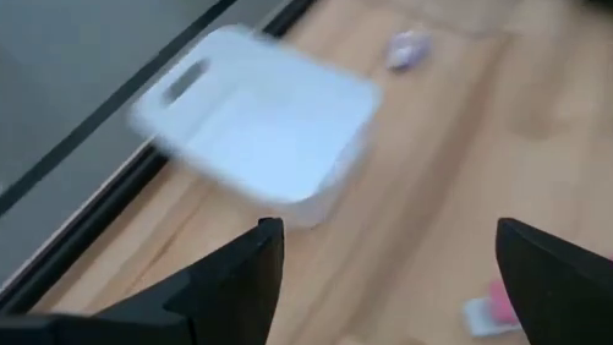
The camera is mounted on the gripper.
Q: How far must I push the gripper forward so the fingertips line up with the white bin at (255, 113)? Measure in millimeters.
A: 347 mm forward.
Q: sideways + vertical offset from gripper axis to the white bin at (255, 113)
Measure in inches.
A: It's 5.0 in left and 1.5 in down in the gripper's frame.
